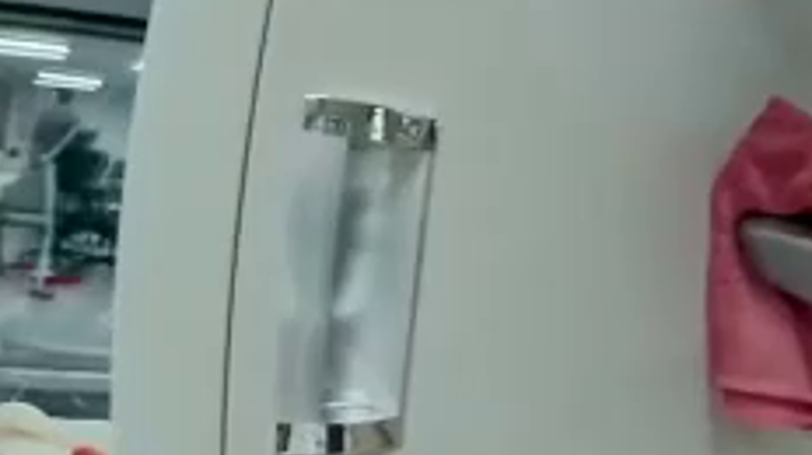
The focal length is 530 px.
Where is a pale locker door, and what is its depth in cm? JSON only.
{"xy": [551, 5], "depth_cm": 17.6}
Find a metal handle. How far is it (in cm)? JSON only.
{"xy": [358, 274], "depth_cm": 15.4}
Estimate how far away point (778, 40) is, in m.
0.24
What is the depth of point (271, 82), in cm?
13.8
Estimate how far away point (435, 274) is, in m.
0.16
